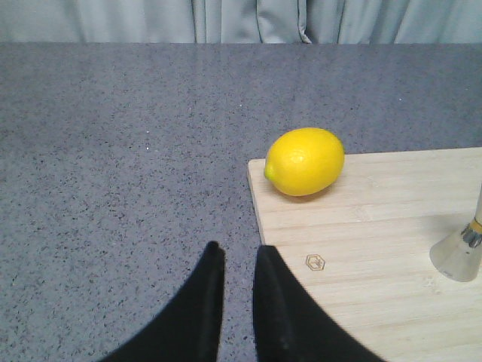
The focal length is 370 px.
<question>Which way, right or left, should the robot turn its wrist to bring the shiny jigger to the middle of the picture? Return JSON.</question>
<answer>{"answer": "right"}</answer>
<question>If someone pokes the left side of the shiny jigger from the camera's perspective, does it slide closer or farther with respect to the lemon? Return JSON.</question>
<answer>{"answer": "farther"}</answer>
